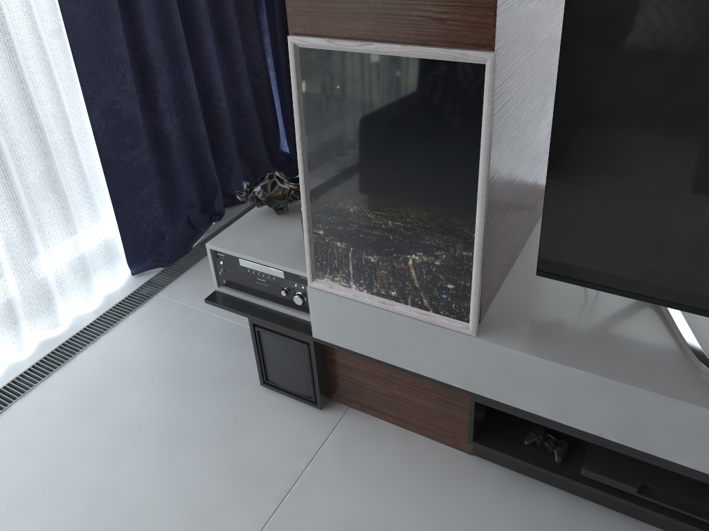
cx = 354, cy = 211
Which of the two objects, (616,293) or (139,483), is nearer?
(616,293)

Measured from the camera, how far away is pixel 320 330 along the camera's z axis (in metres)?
1.81

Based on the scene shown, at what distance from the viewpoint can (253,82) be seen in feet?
10.6

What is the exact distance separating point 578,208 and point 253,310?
1054mm

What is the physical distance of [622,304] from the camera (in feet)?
5.24

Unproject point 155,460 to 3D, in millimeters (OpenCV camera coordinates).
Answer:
(-607, 763, 1865)

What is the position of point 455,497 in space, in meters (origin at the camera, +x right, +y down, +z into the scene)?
(0.28, 0.80, 1.70)

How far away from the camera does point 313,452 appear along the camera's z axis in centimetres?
186

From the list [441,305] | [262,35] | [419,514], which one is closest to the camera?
[441,305]

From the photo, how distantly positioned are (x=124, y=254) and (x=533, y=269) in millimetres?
1828

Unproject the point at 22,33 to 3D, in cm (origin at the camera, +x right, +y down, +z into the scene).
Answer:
(-115, -62, 212)

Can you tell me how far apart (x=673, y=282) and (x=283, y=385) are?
1.23 metres

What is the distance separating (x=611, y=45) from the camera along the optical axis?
125 cm

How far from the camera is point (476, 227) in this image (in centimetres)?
140

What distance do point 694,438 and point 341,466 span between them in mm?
947

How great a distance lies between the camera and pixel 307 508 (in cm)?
170

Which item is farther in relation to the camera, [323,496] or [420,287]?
[323,496]

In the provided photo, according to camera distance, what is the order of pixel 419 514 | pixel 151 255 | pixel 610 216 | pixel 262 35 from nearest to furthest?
1. pixel 610 216
2. pixel 419 514
3. pixel 151 255
4. pixel 262 35

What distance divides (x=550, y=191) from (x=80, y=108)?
1811 millimetres

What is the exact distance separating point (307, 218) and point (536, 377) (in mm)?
702

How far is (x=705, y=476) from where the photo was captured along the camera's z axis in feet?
4.49

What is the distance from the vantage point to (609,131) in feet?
4.35
